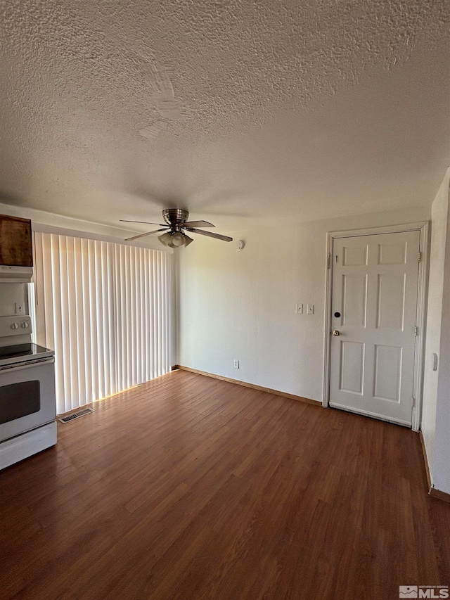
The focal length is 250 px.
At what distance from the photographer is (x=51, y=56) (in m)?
0.86

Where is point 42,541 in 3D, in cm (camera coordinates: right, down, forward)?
(-107, 141, 144)

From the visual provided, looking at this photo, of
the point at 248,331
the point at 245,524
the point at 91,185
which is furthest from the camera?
the point at 248,331

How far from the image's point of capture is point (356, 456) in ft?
7.14

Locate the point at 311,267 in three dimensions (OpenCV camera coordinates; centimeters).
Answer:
(108, -41, 309)

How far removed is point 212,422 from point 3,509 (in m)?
1.73

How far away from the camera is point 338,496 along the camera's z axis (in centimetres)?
177

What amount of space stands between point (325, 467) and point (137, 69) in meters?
2.78

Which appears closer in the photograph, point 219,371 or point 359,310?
point 359,310

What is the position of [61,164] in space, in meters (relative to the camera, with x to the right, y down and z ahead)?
(-1.10, -0.91, 1.65)

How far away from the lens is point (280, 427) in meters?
2.65

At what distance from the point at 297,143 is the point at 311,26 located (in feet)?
2.17

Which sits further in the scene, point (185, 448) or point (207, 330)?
point (207, 330)

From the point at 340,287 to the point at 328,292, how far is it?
15cm

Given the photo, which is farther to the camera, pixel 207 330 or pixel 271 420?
pixel 207 330

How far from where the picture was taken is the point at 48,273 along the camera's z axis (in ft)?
9.11

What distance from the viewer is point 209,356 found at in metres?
4.11

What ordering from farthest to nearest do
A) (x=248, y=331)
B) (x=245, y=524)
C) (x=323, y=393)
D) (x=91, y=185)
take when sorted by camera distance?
(x=248, y=331), (x=323, y=393), (x=91, y=185), (x=245, y=524)

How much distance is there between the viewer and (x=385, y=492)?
181 centimetres

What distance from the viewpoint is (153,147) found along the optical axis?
4.70 ft

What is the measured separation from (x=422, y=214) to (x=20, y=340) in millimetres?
4307

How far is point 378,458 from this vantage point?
2150 mm

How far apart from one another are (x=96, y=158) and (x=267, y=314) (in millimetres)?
2612
